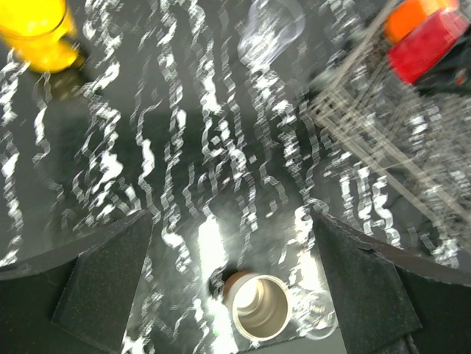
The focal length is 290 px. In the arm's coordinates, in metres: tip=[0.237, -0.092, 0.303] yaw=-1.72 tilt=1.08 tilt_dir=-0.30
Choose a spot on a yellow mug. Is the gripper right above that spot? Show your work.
Yellow mug: at (34, 26)
Spot straight below the gripper: (178, 228)
Offset right in the image ~ -0.188 m
Offset up in the image ~ 0.226 m
Image right, in the arm's axes = (cos(yaw), sin(yaw)) = (cos(-1.72), sin(-1.72)) = (-0.149, -0.989)
Image up, in the arm's axes = (-sin(yaw), cos(yaw)) = (0.989, -0.149)
Move = offset right * image right + offset up * image up = -0.188 * (-0.149, -0.989) + 0.226 * (0.989, -0.149) = (0.252, 0.152) m
New position = tip + move = (0.237, -0.092) + (0.252, 0.152) = (0.489, 0.060) m
Distance to move = sqrt(0.252**2 + 0.152**2) = 0.294 m
Lined up (within 0.02 m)? 0.294 >= 0.02, so no
